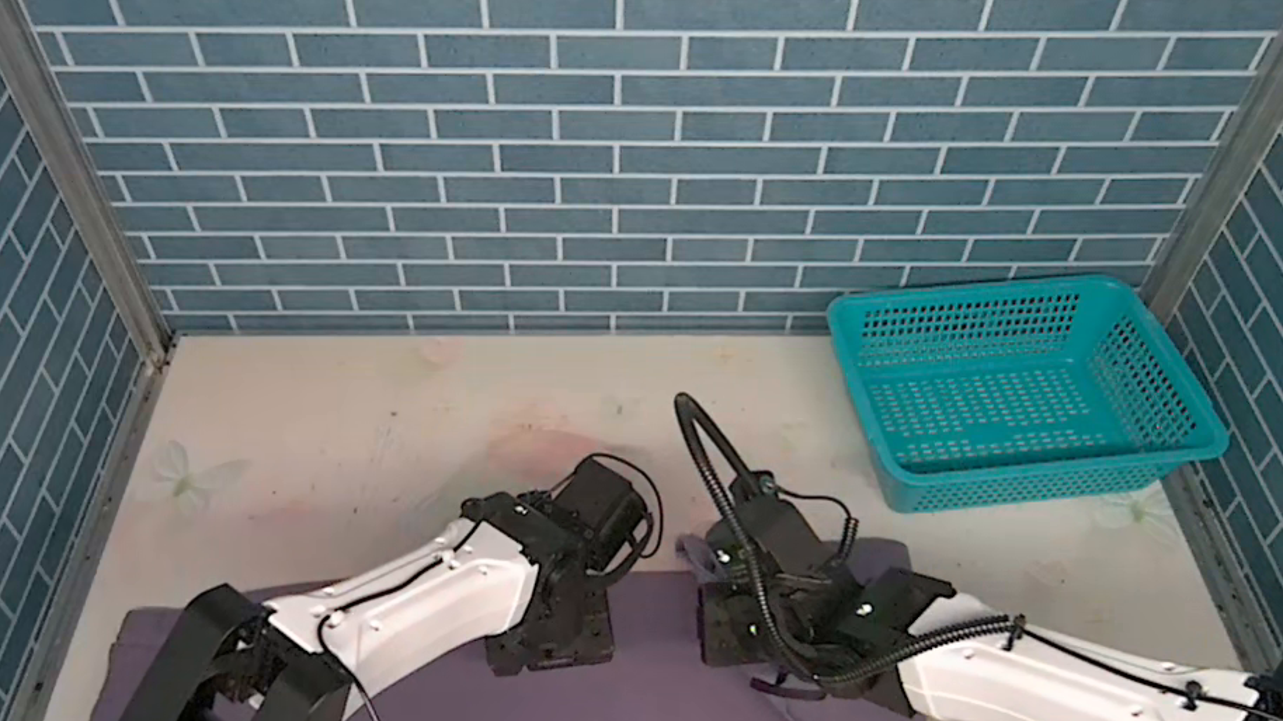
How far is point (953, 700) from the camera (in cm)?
58.3
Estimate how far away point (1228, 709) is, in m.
0.485
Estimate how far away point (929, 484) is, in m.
1.004
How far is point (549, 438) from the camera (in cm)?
114.1
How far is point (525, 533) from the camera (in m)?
0.664
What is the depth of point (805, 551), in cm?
68.0
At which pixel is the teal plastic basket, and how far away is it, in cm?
(973, 422), 115.9 cm
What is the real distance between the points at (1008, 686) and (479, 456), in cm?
68.2
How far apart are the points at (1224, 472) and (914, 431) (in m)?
0.332
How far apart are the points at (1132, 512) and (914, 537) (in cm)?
24.7
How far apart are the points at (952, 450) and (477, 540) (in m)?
0.675
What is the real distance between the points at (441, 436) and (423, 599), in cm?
58.3
